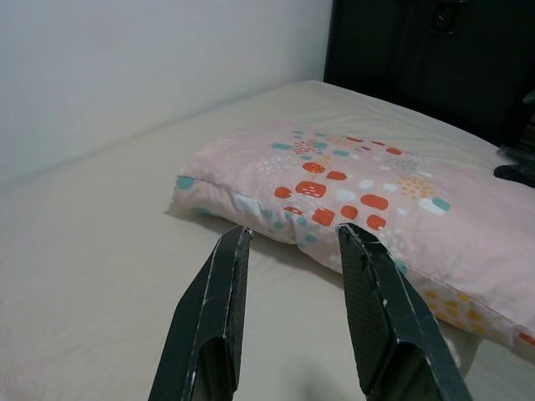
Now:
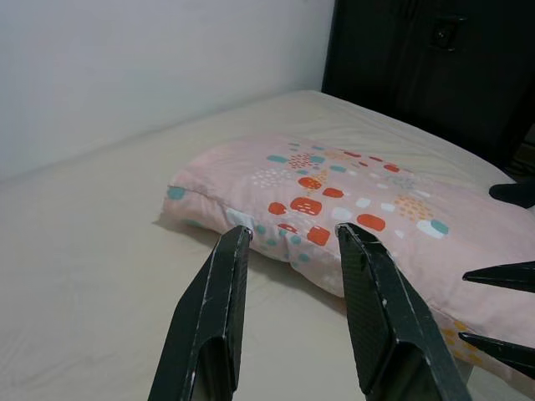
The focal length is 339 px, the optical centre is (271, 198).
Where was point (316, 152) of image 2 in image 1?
[319, 138]
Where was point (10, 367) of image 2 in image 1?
[38, 348]
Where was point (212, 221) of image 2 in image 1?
[221, 208]
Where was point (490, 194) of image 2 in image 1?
[494, 174]
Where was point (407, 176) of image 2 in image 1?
[409, 158]
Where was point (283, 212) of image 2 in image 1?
[289, 196]
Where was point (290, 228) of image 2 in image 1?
[296, 210]
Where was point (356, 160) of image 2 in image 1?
[359, 145]
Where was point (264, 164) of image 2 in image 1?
[269, 151]
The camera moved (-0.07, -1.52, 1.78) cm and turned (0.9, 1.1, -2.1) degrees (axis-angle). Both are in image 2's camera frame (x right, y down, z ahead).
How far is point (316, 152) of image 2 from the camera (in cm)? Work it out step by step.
Match in image 1: (319, 138)
Lens distortion: small
With the camera's turn undone = (319, 138) rotated by (-0.9, -1.1, 2.1) degrees = (314, 145)
Disparity in y = 145 − 152 = -7 px, too small to triangulate
Depth ≈ 64.0 cm
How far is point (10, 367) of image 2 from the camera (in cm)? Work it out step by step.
Match in image 1: (38, 348)
Lens distortion: small
With the camera's turn undone = (38, 348) rotated by (-0.9, -1.1, 2.1) degrees = (21, 348)
Disparity in y = 348 − 367 = -19 px
Pixels from centre = 348 − 198 = 150 px
Depth = (focal length × move down − pixels from centre × move ahead) ÷ disparity = (339 × (-1.52) − 150 × 1.78) ÷ (-19) = (-515.28 − 267) ÷ (-19) = -782.28 ÷ (-19) = 41.2 cm
